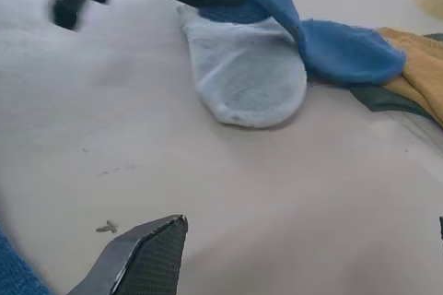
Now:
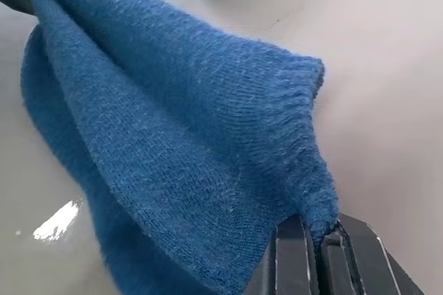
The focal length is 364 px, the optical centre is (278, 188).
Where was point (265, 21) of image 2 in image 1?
[104, 179]
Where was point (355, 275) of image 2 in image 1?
on the gripper
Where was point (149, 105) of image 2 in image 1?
out of view
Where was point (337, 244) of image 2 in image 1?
on the gripper
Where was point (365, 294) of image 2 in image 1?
on the gripper
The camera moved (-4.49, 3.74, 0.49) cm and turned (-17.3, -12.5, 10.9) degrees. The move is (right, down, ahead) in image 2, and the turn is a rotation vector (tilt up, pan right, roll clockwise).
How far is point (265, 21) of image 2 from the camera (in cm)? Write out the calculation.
Same point in image 1: (104, 179)
Lens distortion: small
With the camera's turn undone = (104, 179) rotated by (17.3, 12.5, -10.9) degrees = (180, 96)
Parallax in x = 180 - 265 = -85 px
Pixels from centre = 180 - 278 = -98 px
Depth = (focal length * move right - pixels from centre * move ahead) / parallax = (364 * (-4.49) - (-98) * 0.49) / (-85) = (-1634.36 - (-48.02)) / (-85) = -1586.34 / (-85) = 18.7 cm
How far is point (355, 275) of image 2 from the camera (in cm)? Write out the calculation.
Same point in image 1: it moves with the camera, so can't triangulate
Depth: about 6.7 cm
